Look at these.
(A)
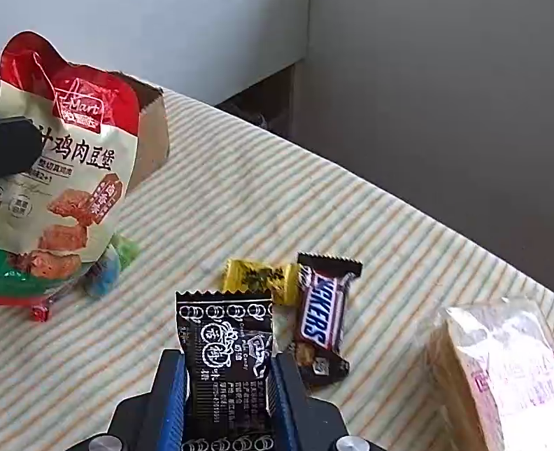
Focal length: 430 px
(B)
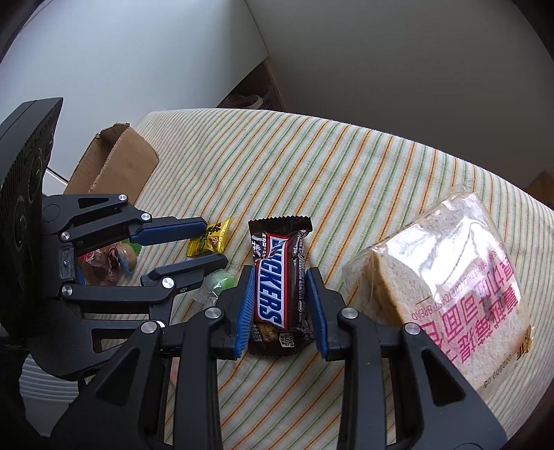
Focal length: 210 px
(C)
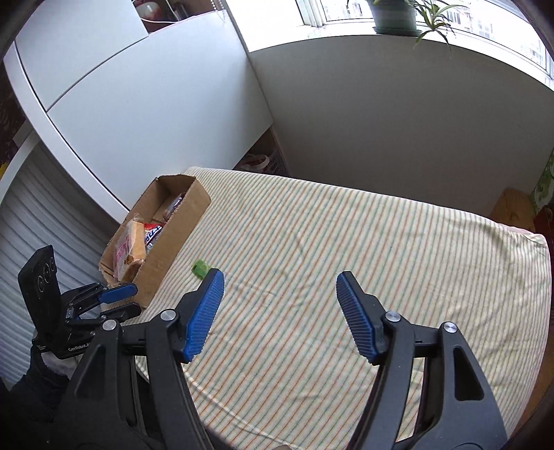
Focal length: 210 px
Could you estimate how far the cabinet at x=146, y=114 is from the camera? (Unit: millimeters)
340
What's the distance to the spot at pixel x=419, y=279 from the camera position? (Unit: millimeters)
185
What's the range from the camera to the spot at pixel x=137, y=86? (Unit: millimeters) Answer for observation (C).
295
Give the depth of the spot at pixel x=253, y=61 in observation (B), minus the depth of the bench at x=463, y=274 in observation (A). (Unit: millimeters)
201
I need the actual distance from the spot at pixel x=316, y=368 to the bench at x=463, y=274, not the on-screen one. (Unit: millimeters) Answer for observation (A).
124
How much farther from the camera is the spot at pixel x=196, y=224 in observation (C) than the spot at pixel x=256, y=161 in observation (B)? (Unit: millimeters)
161
